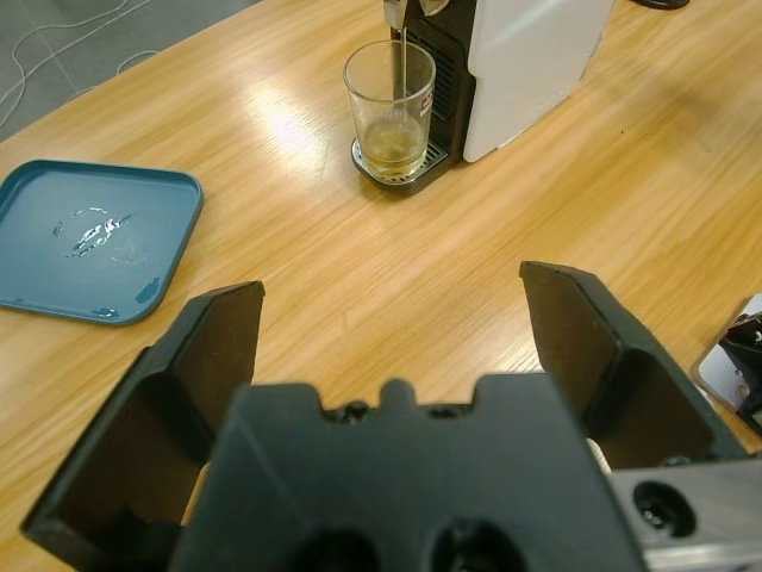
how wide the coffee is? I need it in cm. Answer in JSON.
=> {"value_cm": 5.7}
